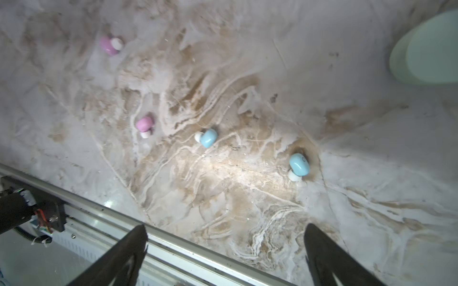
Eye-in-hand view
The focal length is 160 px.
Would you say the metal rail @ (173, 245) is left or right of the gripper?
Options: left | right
left
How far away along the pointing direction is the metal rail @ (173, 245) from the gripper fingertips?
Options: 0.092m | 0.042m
0.092m
